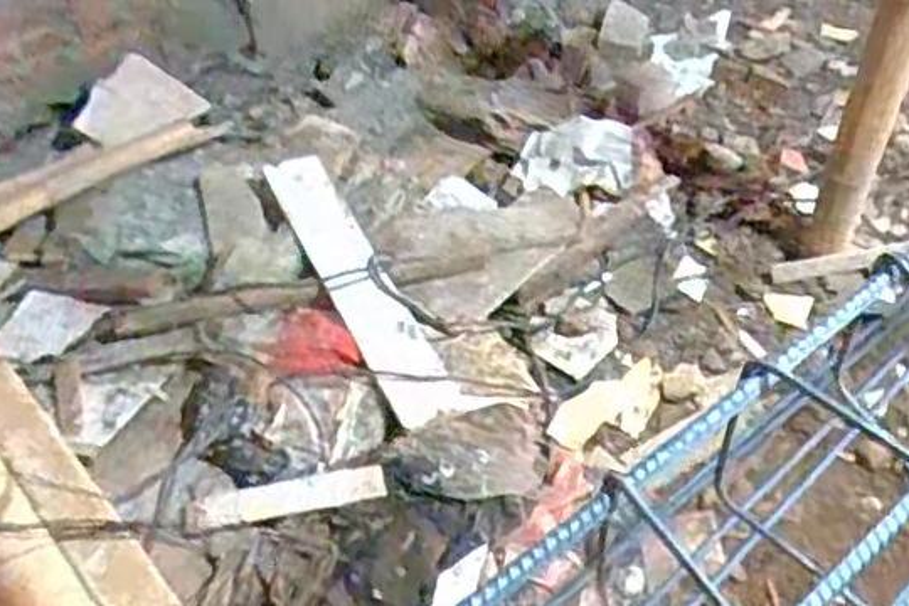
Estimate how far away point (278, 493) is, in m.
1.377
